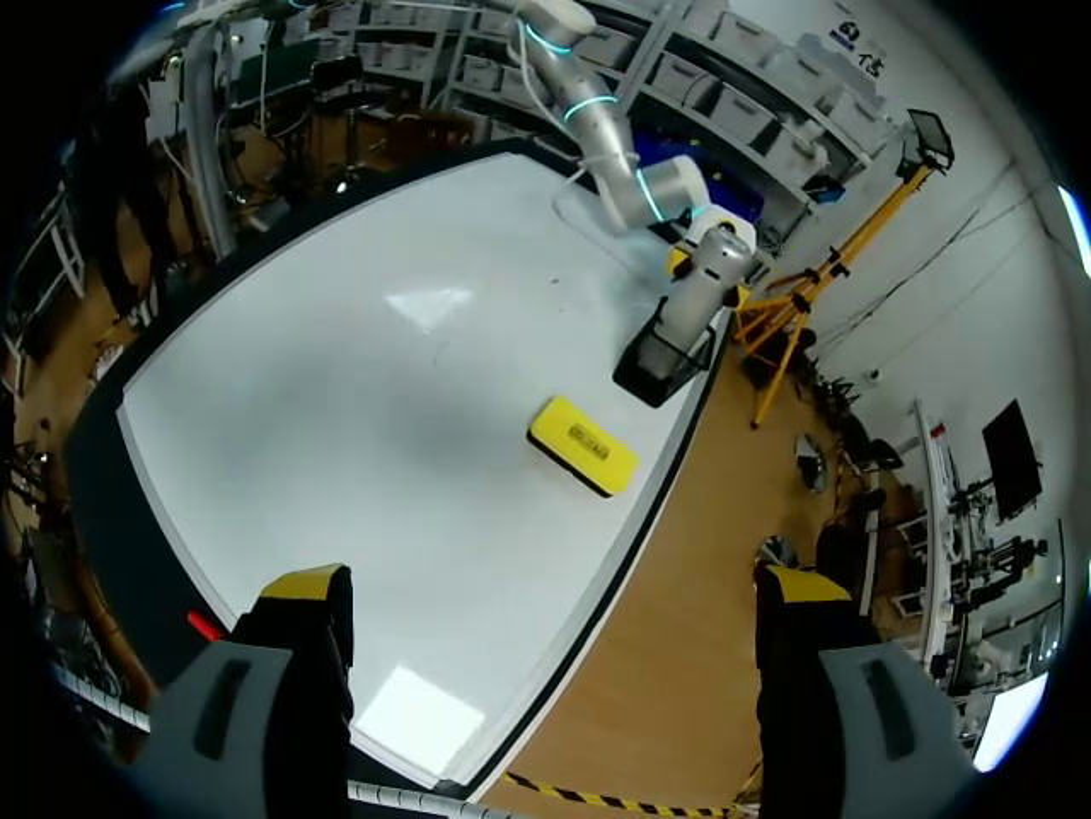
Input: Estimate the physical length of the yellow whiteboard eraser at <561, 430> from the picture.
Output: Best guess, 11.1 cm.
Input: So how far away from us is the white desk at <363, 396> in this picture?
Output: I'd say 32.1 cm.
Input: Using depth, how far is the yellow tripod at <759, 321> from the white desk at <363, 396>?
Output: About 200.9 cm.
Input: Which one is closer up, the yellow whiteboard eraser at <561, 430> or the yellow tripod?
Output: Looks like the yellow whiteboard eraser.
